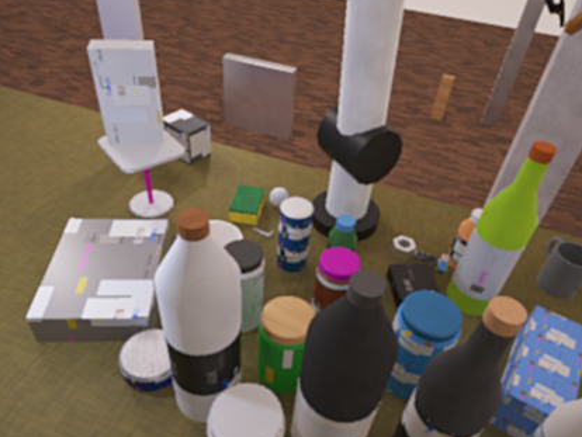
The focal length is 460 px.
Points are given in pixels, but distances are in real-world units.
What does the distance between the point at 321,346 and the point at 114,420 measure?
34.5 cm

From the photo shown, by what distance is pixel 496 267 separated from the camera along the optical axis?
2.267 feet

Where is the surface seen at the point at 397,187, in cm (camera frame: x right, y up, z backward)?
(52.9, 15.4, -230.1)

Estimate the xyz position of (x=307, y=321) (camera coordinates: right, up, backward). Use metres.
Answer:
(0.020, -0.128, -0.566)

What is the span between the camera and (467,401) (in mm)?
417

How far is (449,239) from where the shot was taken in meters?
0.911

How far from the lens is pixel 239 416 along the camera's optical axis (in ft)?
1.633

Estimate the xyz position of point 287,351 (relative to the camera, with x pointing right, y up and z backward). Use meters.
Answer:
(-0.005, -0.165, -0.556)

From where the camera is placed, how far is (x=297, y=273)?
809 millimetres

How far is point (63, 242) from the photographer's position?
74.7 centimetres

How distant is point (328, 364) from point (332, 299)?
275mm

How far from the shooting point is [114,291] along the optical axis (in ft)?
2.215

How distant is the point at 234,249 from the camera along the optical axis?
63.4cm

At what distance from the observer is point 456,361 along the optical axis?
42.3 cm
